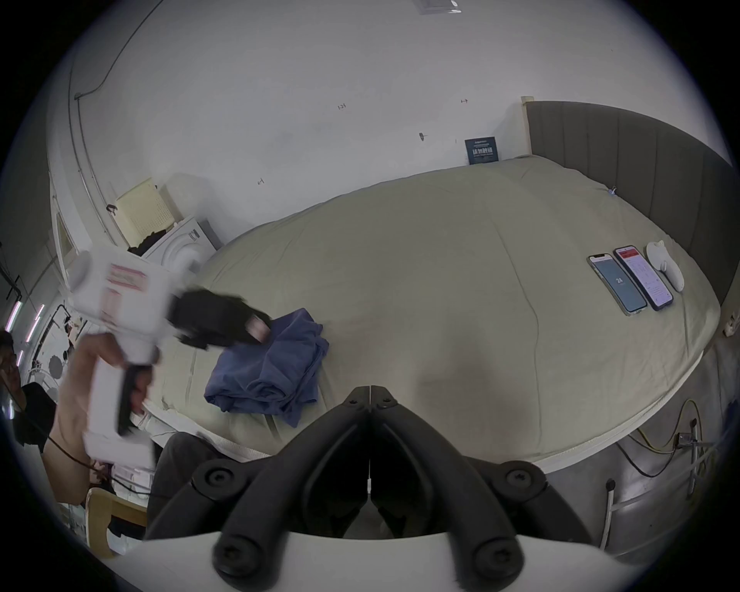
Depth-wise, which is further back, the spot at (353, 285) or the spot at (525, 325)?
The spot at (353, 285)

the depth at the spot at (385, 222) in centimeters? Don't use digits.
Sixty-one centimetres

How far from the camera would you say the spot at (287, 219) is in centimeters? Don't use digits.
One hundred eight centimetres

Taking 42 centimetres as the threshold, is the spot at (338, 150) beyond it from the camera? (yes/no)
Yes

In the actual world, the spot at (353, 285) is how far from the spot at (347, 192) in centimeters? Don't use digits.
Ninety-three centimetres

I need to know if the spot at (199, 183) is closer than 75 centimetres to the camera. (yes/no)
No

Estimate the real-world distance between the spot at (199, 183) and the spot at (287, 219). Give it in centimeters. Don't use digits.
Eighty-nine centimetres

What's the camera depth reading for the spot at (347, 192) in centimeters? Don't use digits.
One hundred sixteen centimetres

